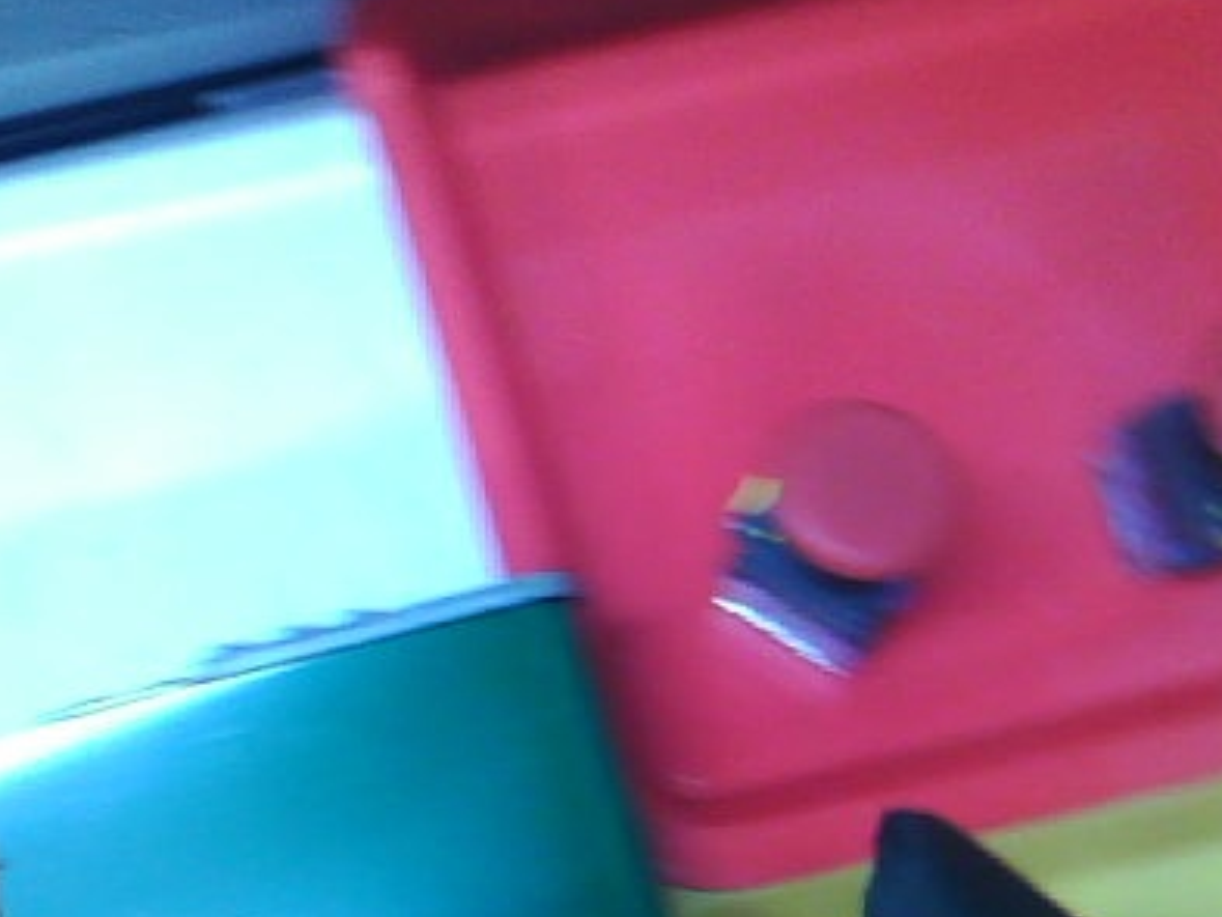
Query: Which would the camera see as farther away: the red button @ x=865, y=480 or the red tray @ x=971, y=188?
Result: red tray
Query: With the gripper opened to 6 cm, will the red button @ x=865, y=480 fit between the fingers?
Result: Yep.
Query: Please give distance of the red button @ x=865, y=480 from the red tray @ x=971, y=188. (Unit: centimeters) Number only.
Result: 15
